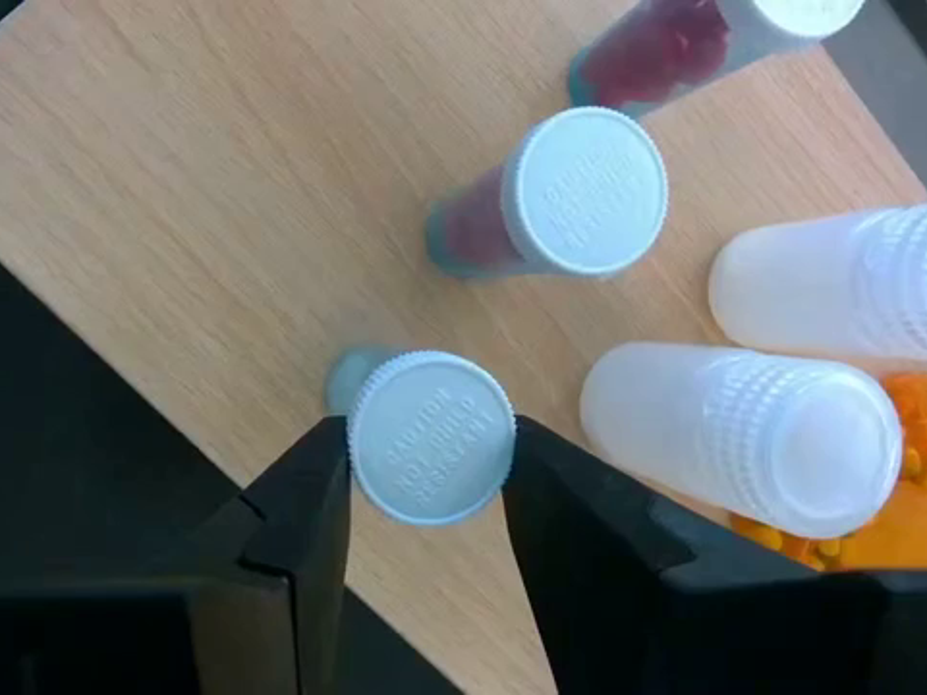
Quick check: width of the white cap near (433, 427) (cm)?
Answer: 2.6 cm
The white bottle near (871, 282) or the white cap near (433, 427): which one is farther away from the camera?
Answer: the white bottle
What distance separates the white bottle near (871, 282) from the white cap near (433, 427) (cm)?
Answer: 9.9 cm
